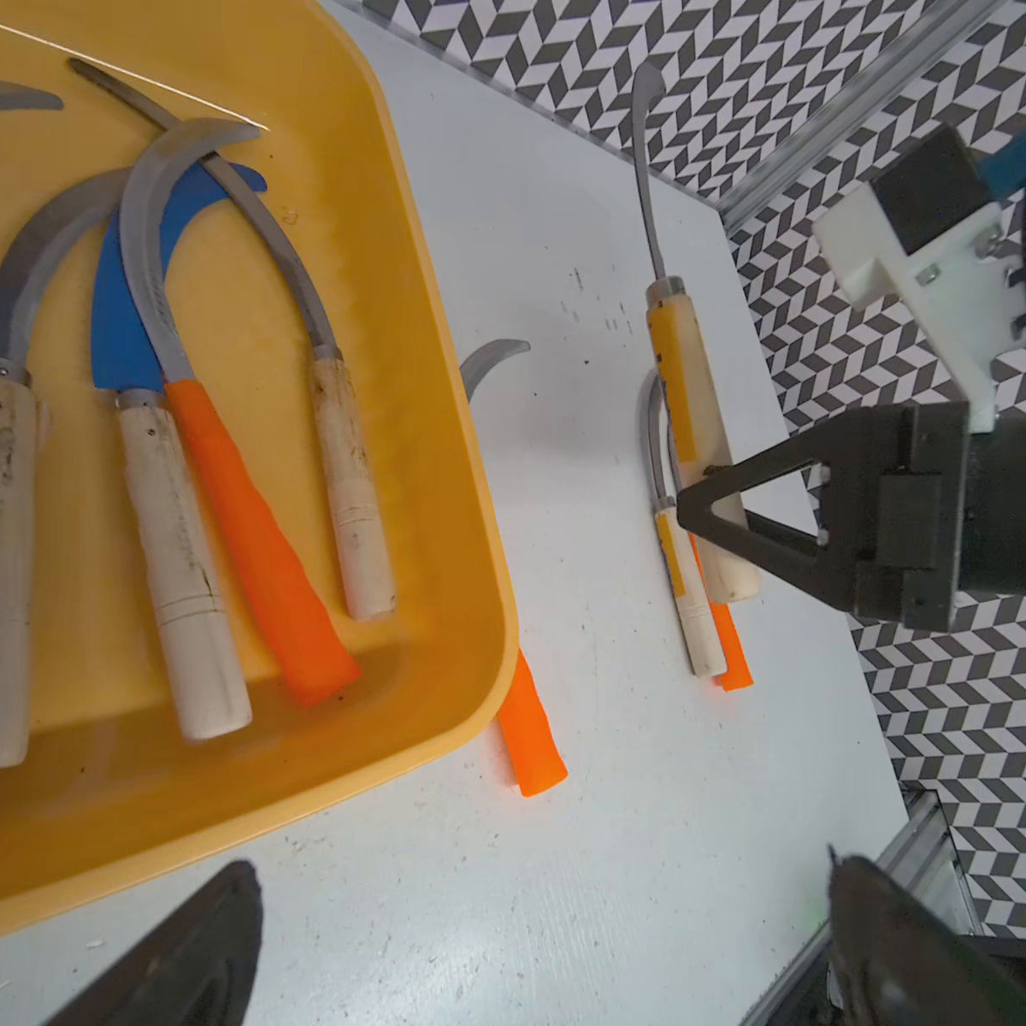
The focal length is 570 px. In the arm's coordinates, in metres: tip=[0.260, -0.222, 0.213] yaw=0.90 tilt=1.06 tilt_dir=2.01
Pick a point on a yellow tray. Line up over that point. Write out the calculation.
Yellow tray: at (118, 803)
Going straight down, the gripper lands at: (269, 839)
Offset right in the picture ≈ -0.037 m
Offset up in the picture ≈ 0.010 m
Picture right, in the arm's axes = (cos(yaw), sin(yaw)) = (cos(0.90), sin(0.90)) = (0.622, 0.783)
Picture up, in the arm's axes = (-sin(yaw), cos(yaw)) = (-0.783, 0.622)
Move = offset right × picture right + offset up × picture up = -0.037 × (0.622, 0.783) + 0.010 × (-0.783, 0.622) = (-0.031, -0.023) m
Target = tip + move = (0.260, -0.222) + (-0.031, -0.023) = (0.229, -0.245) m
Length of the move = √((-0.031)² + (-0.023)²) = 0.039 m
Already lined up (within 0.02 m)? 0.039 ≥ 0.02, so no
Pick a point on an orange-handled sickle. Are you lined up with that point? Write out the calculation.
Orange-handled sickle: at (522, 717)
Going straight down, the gripper lands at: (269, 839)
Offset right in the picture ≈ 0.143 m
Offset up in the picture ≈ 0.051 m
Picture right, in the arm's axes = (cos(yaw), sin(yaw)) = (cos(0.90), sin(0.90)) = (0.622, 0.783)
Picture up, in the arm's axes = (-sin(yaw), cos(yaw)) = (-0.783, 0.622)
Move = offset right × picture right + offset up × picture up = 0.143 × (0.622, 0.783) + 0.051 × (-0.783, 0.622) = (0.049, 0.144) m
Target = tip + move = (0.260, -0.222) + (0.049, 0.144) = (0.309, -0.078) m
Length of the move = √(0.049² + 0.144²) = 0.152 m
Lined up (within 0.02 m)? 0.152 ≥ 0.02, so no
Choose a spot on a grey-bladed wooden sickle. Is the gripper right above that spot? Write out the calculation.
Grey-bladed wooden sickle: at (89, 201)
Going straight down, the gripper lands at: (269, 839)
Offset right in the picture ≈ -0.102 m
Offset up in the picture ≈ 0.237 m
Picture right, in the arm's axes = (cos(yaw), sin(yaw)) = (cos(0.90), sin(0.90)) = (0.622, 0.783)
Picture up, in the arm's axes = (-sin(yaw), cos(yaw)) = (-0.783, 0.622)
Move = offset right × picture right + offset up × picture up = -0.102 × (0.622, 0.783) + 0.237 × (-0.783, 0.622) = (-0.249, 0.068) m
Target = tip + move = (0.260, -0.222) + (-0.249, 0.068) = (0.011, -0.154) m
Length of the move = √((-0.249)² + 0.068²) = 0.258 m
Lined up (within 0.02 m)? 0.258 ≥ 0.02, so no
